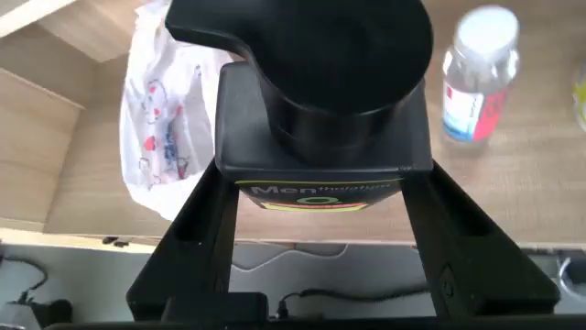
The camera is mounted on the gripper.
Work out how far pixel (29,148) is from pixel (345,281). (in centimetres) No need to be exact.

102

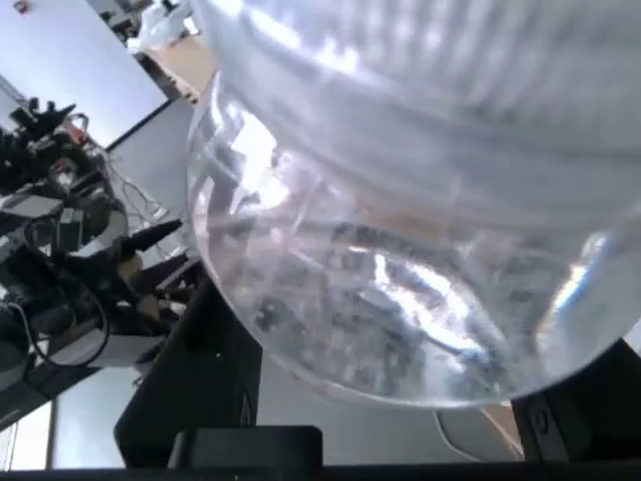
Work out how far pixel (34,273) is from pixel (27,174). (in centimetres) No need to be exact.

82

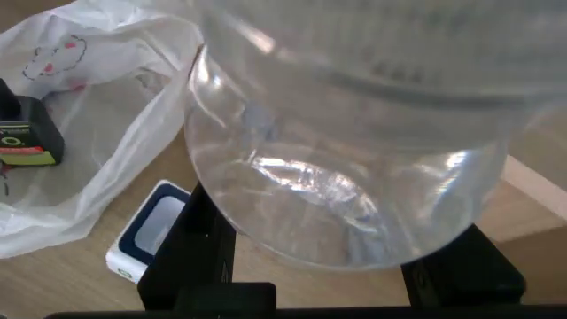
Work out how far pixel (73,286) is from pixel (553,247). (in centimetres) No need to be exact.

70

